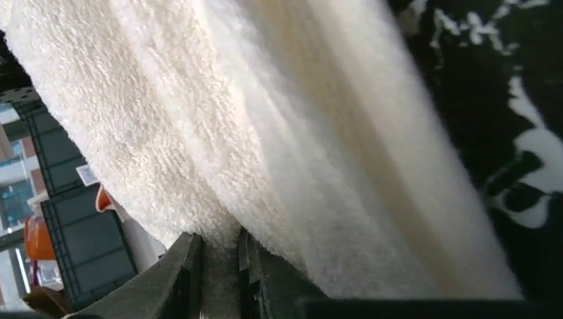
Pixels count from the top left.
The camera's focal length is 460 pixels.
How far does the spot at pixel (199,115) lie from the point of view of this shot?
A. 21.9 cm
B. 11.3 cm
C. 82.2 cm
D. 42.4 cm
B
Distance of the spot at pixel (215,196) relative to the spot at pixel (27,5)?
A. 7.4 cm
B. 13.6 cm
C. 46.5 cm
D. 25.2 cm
A
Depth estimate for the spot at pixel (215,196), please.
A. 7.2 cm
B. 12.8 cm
B
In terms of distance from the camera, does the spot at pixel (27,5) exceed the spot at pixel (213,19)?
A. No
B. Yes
B
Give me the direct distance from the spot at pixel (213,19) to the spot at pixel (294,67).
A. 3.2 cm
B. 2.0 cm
B
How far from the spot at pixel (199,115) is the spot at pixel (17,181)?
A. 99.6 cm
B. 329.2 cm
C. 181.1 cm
B
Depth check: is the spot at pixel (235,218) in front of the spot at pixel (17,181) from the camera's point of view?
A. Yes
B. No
A
